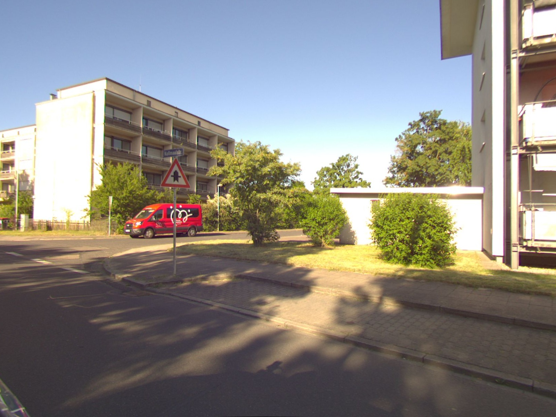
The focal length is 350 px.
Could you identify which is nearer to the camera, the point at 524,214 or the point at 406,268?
the point at 406,268

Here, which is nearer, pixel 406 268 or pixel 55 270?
pixel 406 268

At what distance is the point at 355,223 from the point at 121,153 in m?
23.8

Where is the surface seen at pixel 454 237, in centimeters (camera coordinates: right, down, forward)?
(472, 74, 951)

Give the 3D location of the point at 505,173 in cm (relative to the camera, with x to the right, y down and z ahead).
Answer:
(737, -109, 1156)

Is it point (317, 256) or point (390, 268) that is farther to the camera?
point (317, 256)

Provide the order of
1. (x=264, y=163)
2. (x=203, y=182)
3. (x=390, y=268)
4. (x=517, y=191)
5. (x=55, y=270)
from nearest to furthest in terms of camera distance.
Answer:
(x=390, y=268) → (x=55, y=270) → (x=517, y=191) → (x=264, y=163) → (x=203, y=182)

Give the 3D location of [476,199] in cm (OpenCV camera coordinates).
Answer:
(830, -36, 1488)

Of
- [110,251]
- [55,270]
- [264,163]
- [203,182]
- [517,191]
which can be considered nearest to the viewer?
[55,270]

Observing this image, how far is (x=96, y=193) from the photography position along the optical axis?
25.9 metres

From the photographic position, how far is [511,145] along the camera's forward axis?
11306 millimetres

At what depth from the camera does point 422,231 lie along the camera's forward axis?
9.21m

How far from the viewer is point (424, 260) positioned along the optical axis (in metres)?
9.49

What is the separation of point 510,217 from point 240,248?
9686mm

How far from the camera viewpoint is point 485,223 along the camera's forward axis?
45.9 feet

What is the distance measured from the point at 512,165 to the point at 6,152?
6581 cm

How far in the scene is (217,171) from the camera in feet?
45.9

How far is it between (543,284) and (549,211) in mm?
3431

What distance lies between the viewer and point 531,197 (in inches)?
456

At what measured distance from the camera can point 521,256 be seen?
11.8 metres

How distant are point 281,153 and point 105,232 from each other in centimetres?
1743

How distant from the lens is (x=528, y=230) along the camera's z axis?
9.85 meters

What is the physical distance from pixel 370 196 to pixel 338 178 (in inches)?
1332
